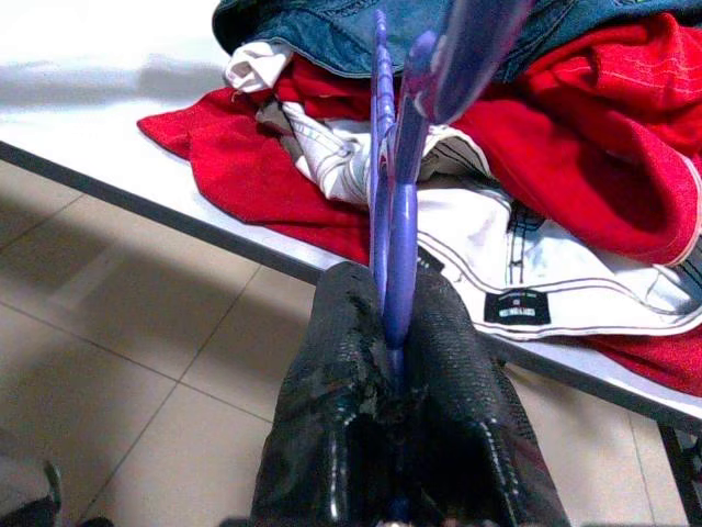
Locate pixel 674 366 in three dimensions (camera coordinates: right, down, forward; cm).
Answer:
(18.6, 6.0, 25.4)

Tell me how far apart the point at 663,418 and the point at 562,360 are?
75mm

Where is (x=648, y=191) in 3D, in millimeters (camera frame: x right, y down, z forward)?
(169, -40, 249)

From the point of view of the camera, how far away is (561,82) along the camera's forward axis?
0.252 metres

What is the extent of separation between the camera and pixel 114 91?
13.35 inches

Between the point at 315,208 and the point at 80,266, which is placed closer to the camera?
the point at 315,208

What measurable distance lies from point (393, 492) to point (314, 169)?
256 millimetres

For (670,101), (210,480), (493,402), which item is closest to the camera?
(493,402)

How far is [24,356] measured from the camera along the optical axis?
849mm

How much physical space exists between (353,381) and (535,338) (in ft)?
0.742

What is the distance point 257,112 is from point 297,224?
0.131 m

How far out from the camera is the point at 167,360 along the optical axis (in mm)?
905

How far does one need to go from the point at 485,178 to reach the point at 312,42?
14.8 cm

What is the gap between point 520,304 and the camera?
0.815 ft

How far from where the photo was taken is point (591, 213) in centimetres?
25.6

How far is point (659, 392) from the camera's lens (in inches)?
10.21

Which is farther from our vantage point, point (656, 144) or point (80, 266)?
point (80, 266)

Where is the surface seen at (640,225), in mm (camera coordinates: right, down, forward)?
(161, -20, 245)

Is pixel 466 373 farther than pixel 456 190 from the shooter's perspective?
No

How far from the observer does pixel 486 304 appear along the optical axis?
0.809 feet

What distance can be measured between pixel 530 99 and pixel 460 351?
0.832ft

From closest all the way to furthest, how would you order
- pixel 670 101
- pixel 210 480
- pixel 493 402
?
1. pixel 493 402
2. pixel 670 101
3. pixel 210 480

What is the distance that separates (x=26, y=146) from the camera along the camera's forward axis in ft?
0.883
